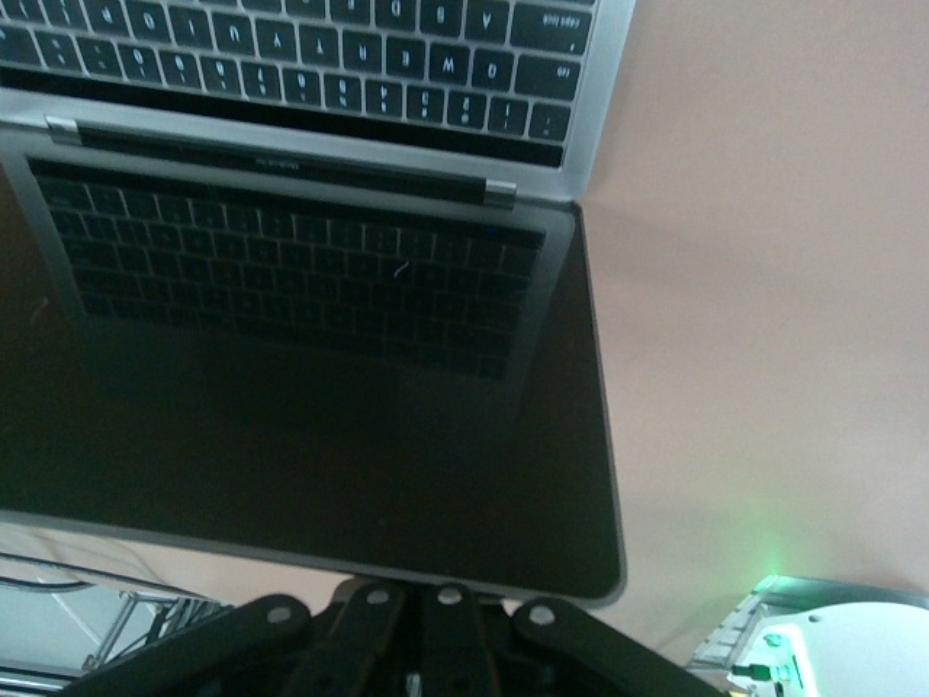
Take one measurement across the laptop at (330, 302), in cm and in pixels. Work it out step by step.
Physical size ~ 18.5 cm
Endpoints: (52, 302), (588, 302)
Apparent size = 588 - 52 = 536 px
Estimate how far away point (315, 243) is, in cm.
22.5
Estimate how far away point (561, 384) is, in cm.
17.5
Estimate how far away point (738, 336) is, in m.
0.33
